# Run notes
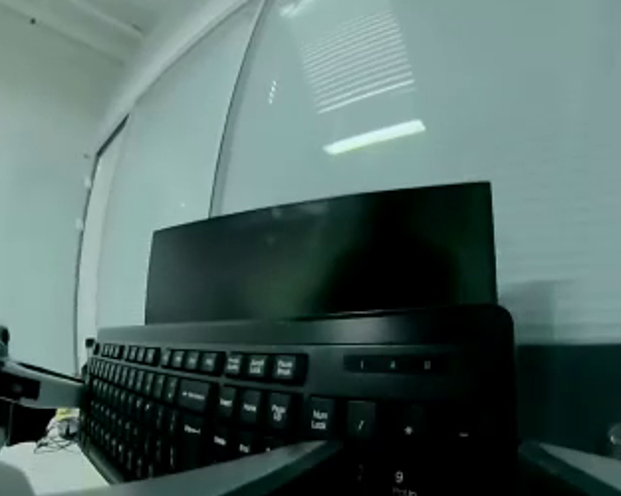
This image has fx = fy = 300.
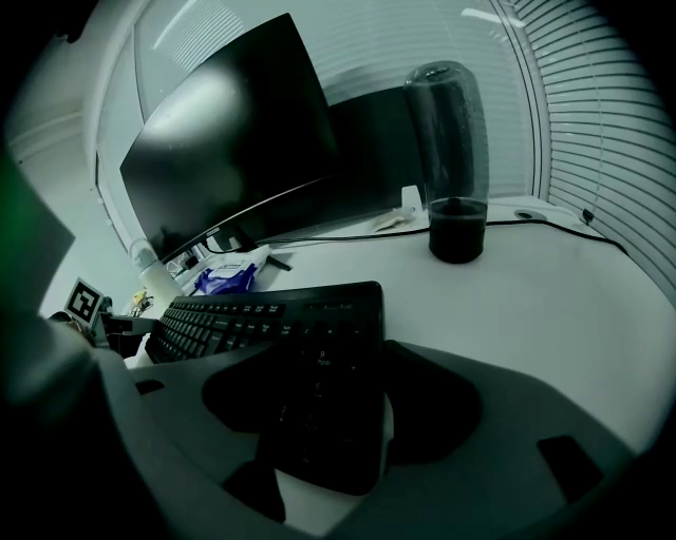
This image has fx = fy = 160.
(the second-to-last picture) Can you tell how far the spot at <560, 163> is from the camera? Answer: Estimated at 14.1 in.
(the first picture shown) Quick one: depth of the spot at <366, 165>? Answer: Maybe 24.1 in.
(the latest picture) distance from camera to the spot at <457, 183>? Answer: I'd say 4.8 in.
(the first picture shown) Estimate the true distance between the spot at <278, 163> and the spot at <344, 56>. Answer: About 12.7 in apart.
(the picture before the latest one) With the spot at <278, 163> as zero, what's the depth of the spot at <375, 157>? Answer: Close to -7.9 in.
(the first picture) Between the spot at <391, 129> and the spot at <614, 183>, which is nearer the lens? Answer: The spot at <614, 183> is closest.
